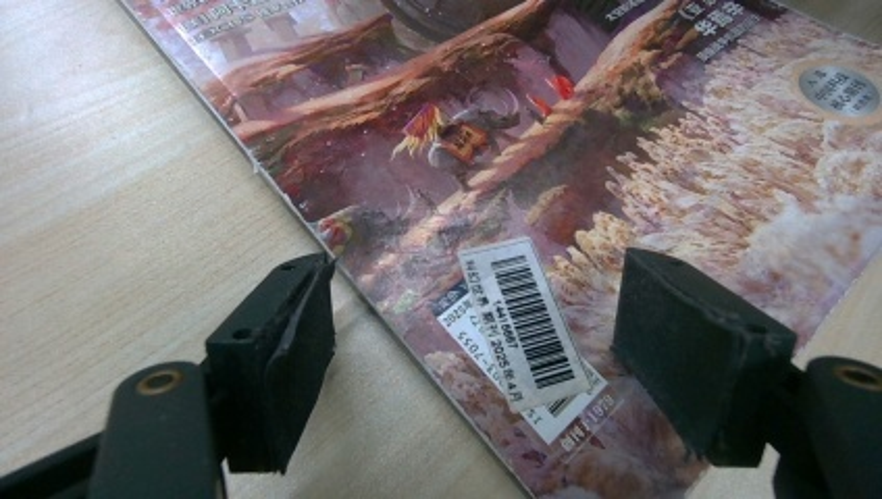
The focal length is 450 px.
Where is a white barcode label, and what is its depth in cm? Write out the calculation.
Pixel: (543, 373)
Edge pixels: (501, 243), (558, 399)
Size in pixels = sqrt((558 - 501)^2 + (399 - 243)^2) = 166 px
Actual size: about 3.9 cm
Distance from the camera = focal length * actual size / size in pixels = 450 * 3.9 / 166 = 10.6 cm
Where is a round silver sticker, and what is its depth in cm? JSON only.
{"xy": [841, 90], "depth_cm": 14.9}
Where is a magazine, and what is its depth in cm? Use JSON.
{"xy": [510, 138], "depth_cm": 13.2}
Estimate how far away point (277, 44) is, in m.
0.145
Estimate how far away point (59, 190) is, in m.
0.122
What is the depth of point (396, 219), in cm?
11.6
